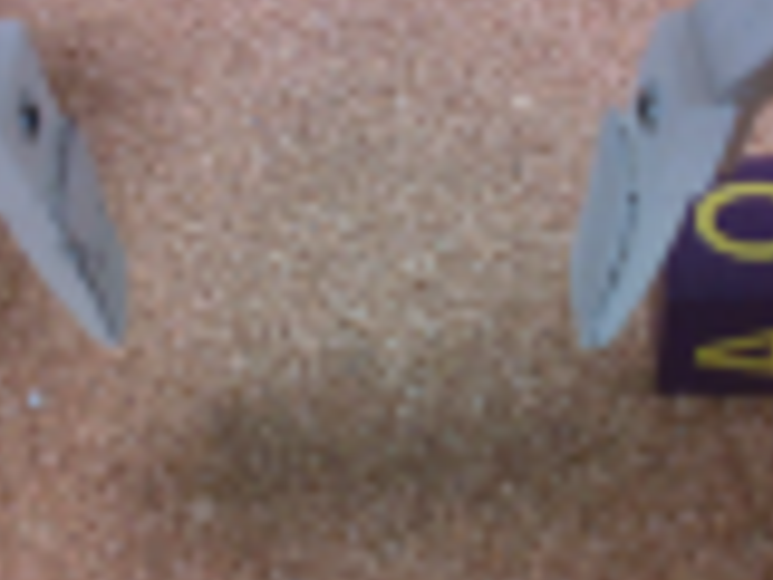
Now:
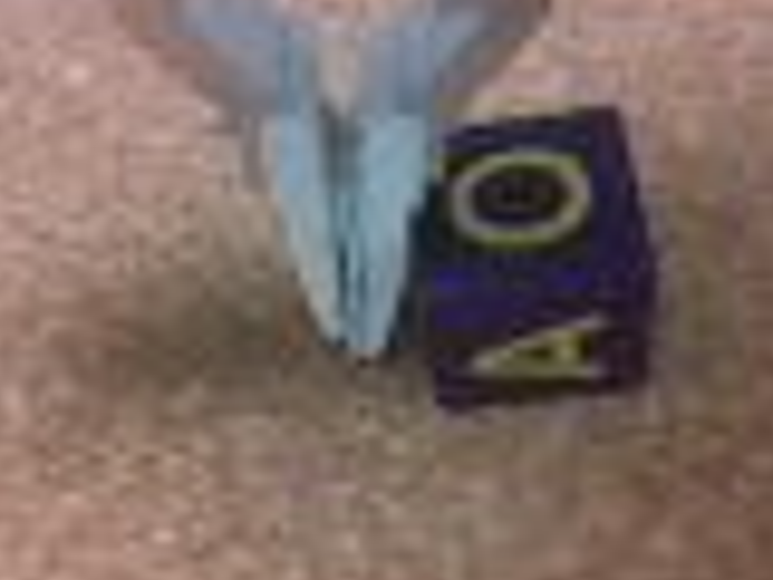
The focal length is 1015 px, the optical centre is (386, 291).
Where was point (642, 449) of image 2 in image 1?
out of view
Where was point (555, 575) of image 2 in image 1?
out of view
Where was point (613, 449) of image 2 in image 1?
out of view
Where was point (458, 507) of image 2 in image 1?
out of view
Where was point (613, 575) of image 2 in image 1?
out of view
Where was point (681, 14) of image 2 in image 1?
out of view
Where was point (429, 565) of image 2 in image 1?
out of view
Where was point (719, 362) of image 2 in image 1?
out of view
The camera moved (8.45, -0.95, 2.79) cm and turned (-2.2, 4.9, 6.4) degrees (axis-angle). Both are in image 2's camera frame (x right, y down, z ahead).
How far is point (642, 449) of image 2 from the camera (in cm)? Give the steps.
Match in image 1: out of view, so can't triangulate
Estimated depth ≈ 17.2 cm
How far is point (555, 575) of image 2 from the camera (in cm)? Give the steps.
Match in image 1: out of view, so can't triangulate
Estimated depth ≈ 16.1 cm
